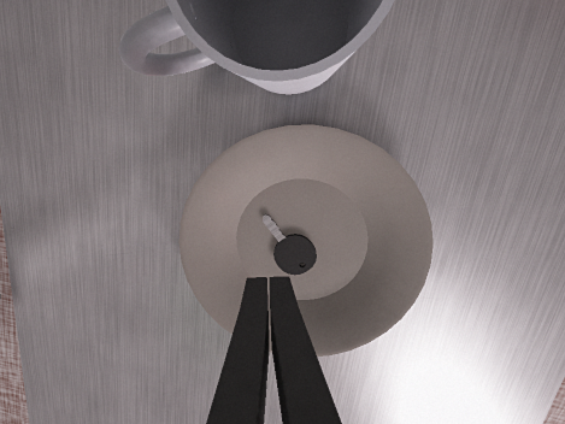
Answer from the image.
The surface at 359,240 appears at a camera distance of 21.8cm.
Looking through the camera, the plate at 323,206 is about 21.2cm away.
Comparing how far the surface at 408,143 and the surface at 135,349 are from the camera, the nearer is the surface at 408,143.
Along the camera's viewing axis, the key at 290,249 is 21.9cm out.
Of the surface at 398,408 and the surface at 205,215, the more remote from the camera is the surface at 398,408.
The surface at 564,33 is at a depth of 18.1cm.
